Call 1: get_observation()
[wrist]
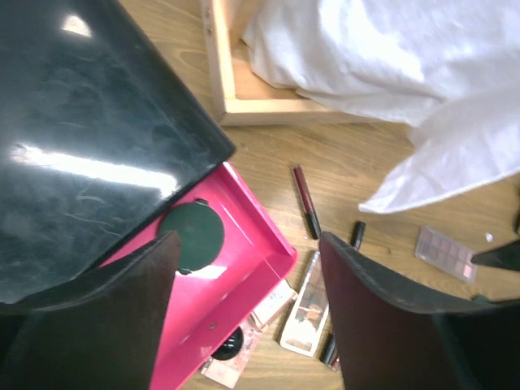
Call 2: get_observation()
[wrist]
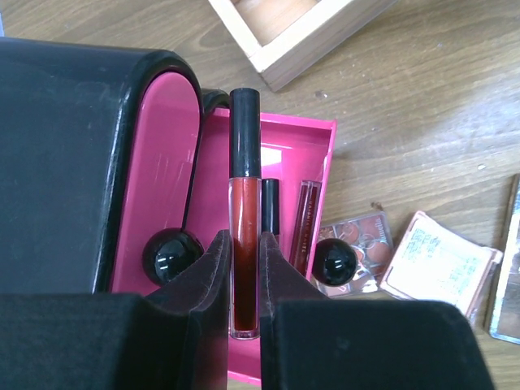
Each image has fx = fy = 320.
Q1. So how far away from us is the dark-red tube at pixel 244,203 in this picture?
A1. 12.9 centimetres

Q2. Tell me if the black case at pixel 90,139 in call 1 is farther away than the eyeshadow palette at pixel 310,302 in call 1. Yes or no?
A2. no

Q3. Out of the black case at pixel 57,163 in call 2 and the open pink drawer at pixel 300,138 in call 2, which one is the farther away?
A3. the open pink drawer

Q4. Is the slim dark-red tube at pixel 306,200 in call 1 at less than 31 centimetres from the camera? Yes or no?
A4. no

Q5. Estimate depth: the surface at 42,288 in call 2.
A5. 13.9 centimetres

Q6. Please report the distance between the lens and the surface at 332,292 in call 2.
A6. 28.1 centimetres

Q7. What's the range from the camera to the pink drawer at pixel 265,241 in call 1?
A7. 27.0 centimetres

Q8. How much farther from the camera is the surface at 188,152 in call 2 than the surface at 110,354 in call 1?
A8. 9.1 centimetres

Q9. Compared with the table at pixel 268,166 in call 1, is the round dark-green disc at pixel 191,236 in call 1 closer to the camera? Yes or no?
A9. yes

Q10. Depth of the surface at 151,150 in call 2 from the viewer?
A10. 14.5 centimetres

